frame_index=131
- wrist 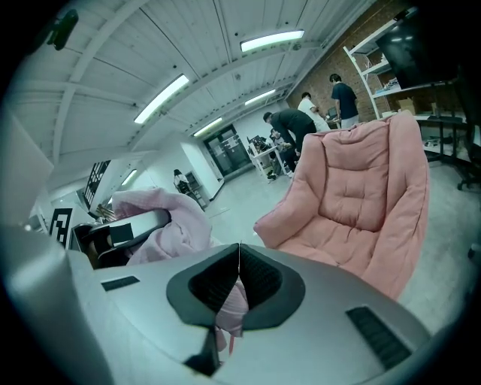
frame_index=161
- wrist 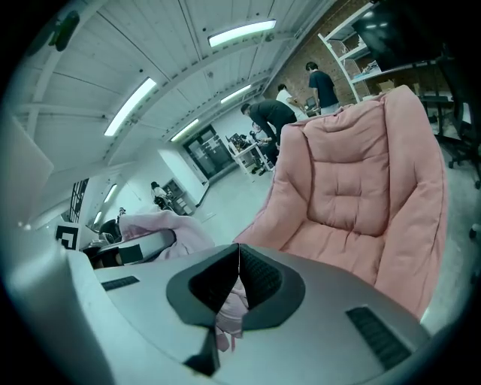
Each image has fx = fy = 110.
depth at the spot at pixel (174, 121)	11 ft
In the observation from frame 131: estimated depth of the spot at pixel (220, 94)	9 ft
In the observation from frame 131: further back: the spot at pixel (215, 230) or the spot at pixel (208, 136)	The spot at pixel (208, 136)
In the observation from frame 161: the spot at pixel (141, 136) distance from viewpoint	8 ft
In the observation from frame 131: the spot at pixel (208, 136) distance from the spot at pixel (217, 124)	2 ft
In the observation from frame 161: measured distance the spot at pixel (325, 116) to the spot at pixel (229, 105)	17 ft
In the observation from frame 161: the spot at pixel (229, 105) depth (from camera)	14 ft
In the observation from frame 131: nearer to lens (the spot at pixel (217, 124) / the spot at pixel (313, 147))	The spot at pixel (313, 147)
